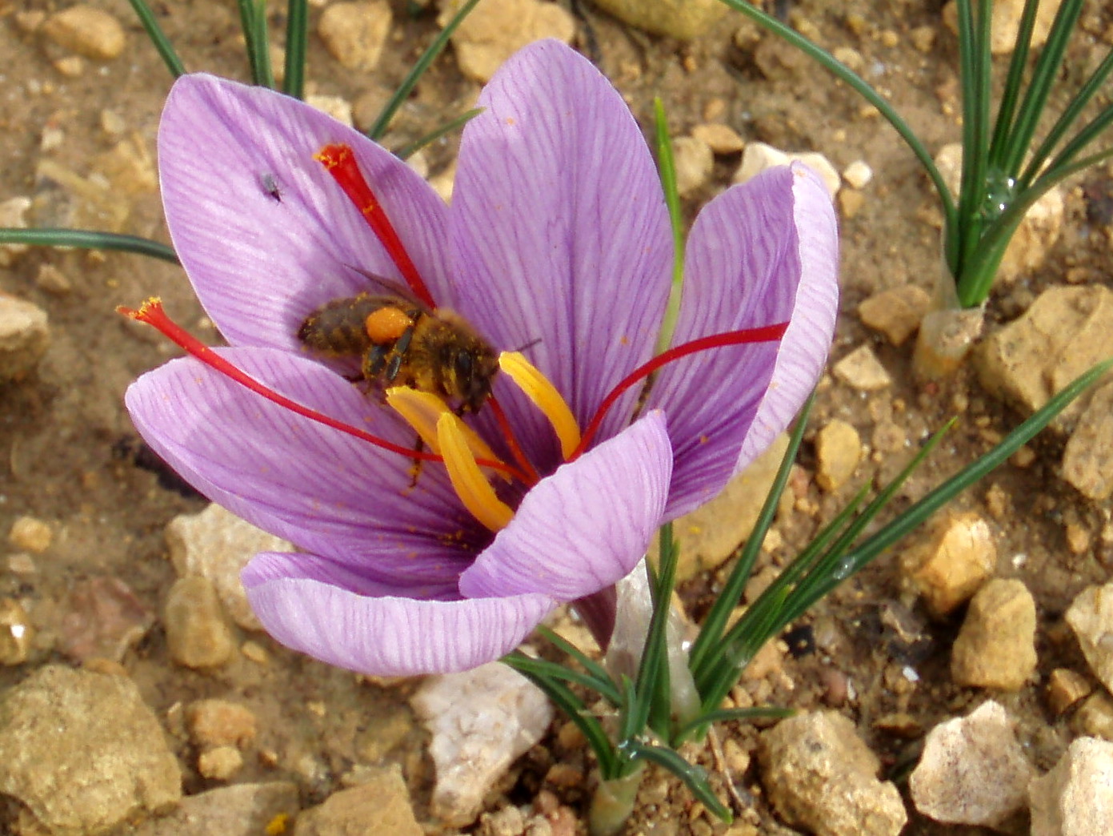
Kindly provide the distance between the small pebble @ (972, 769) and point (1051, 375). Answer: approx. 4.2 centimetres
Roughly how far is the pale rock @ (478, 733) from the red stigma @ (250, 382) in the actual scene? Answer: approx. 4.9 centimetres
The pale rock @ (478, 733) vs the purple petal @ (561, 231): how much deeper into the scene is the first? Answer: approx. 2.8 centimetres
